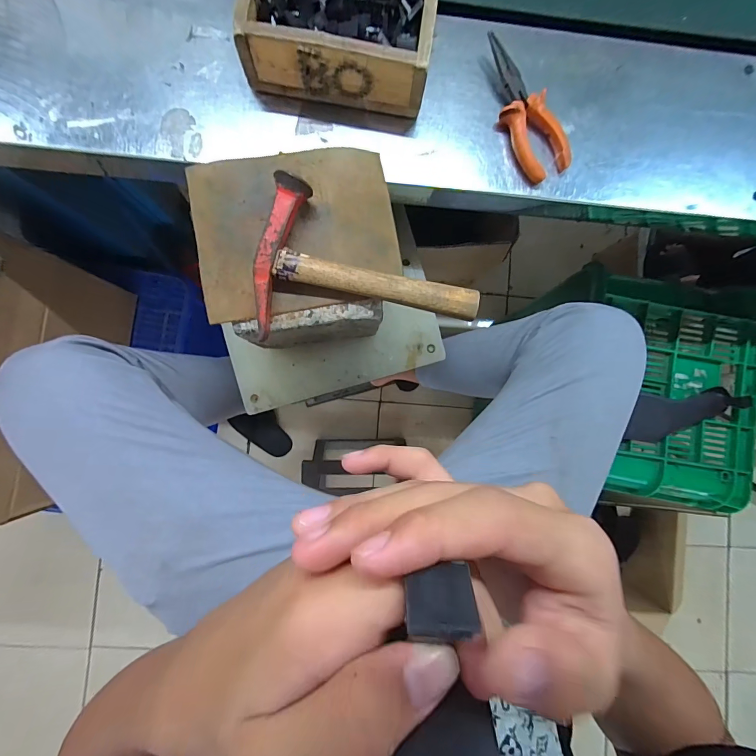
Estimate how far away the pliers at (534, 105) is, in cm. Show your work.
Edges: (488, 31), (560, 173)
Actual span across the view ≈ 17.1 cm
Span in the image = sqrt((560 - 488)^2 + (173 - 31)^2) = 159 px
Focal length ≈ 370 px
Depth = focal length * actual span / span in the image = 370 * 17.1 / 159 = 39.8 cm
